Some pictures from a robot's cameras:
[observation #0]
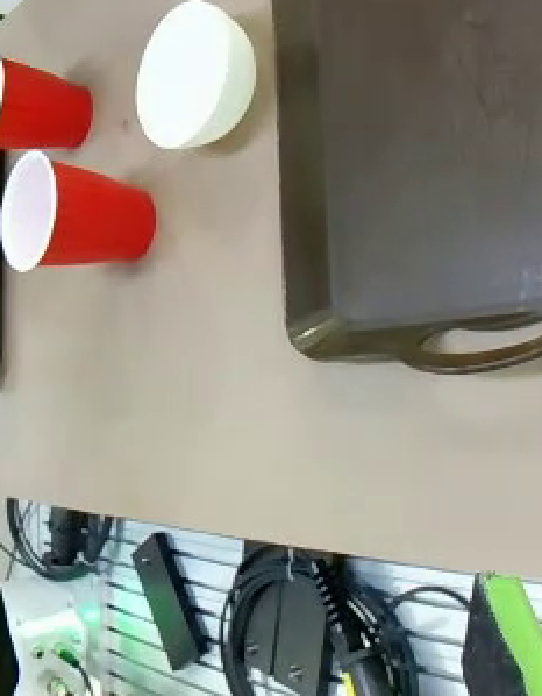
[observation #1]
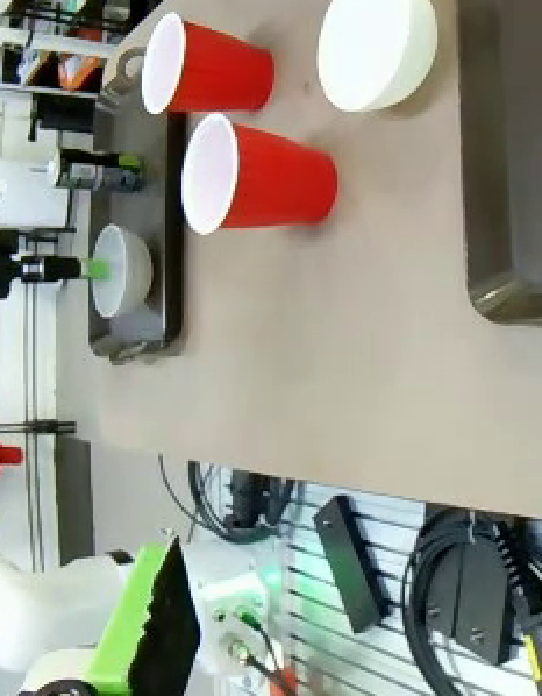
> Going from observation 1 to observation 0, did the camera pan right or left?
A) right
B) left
A
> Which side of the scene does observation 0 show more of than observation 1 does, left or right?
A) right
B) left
A
